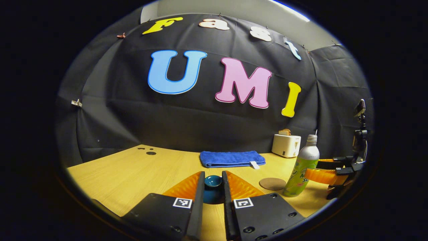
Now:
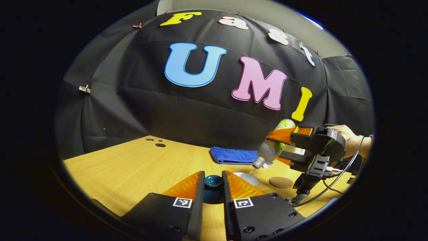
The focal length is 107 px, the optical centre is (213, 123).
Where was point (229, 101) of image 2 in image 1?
[214, 104]
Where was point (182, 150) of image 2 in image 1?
[172, 157]
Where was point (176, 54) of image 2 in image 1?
[157, 63]
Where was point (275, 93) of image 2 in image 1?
[260, 92]
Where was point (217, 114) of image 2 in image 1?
[202, 118]
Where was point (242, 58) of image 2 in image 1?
[224, 59]
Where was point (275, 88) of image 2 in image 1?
[260, 87]
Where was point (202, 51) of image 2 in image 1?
[182, 57]
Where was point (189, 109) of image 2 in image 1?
[175, 116]
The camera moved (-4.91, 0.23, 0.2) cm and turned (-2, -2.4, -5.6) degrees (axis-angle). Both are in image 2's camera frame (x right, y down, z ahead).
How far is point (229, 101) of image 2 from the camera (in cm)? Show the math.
Match in image 1: (214, 104)
Lens distortion: too large to triangulate
Estimated depth ≈ 57.4 cm
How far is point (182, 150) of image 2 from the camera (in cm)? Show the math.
Match in image 1: (172, 157)
Lens distortion: too large to triangulate
Estimated depth ≈ 49.3 cm
